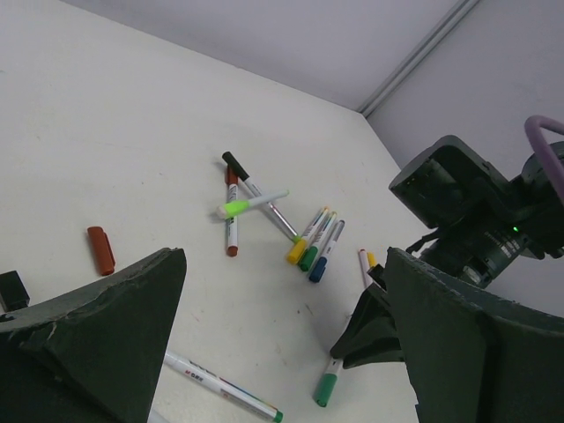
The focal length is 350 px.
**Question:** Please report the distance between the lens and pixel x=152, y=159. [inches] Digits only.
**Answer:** 14.9

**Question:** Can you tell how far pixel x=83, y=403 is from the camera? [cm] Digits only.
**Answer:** 7.9

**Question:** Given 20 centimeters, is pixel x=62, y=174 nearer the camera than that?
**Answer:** no

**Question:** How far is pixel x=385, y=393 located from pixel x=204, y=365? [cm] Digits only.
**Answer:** 21.0

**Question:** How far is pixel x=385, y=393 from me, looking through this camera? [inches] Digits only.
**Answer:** 14.6

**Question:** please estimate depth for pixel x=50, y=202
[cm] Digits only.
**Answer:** 28.3

